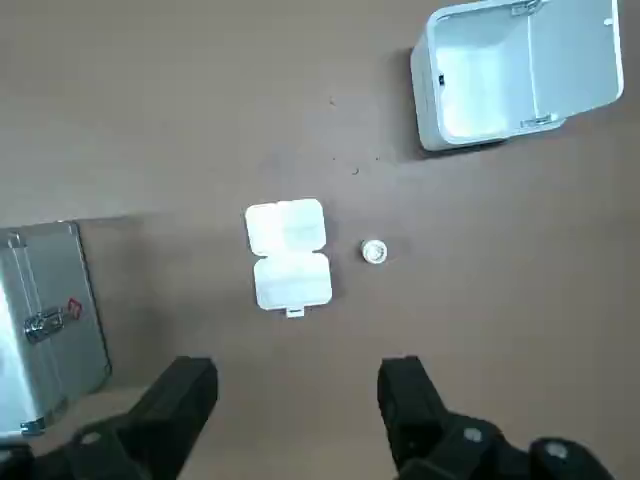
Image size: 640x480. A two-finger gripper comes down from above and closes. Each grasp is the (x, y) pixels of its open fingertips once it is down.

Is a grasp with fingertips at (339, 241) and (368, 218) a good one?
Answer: No

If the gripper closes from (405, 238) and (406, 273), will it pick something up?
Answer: No

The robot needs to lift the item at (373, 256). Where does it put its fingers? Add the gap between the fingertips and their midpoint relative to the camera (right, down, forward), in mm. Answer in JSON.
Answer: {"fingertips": [[358, 259], [387, 237]], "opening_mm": 53, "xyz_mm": [71, 7, 557]}

